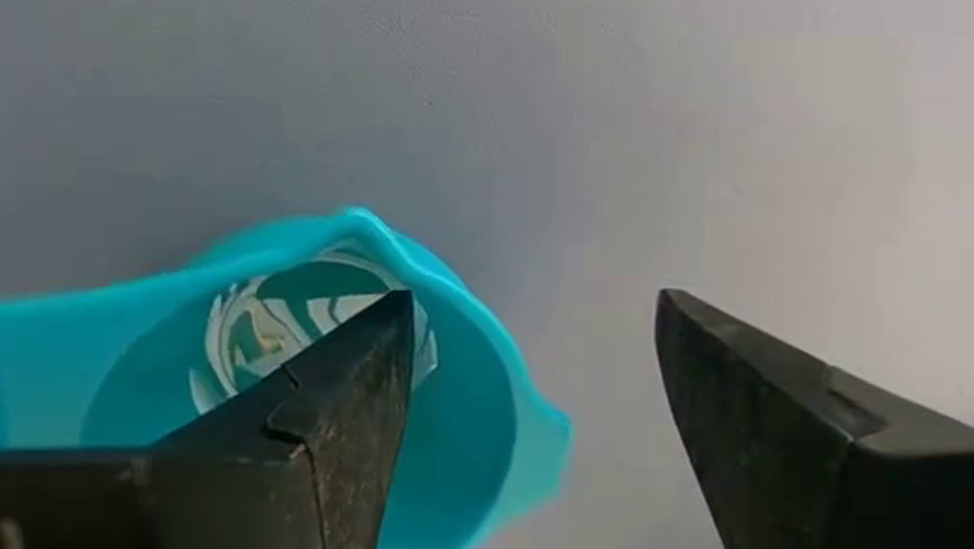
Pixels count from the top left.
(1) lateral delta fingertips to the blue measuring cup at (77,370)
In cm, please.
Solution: left 6.6 cm
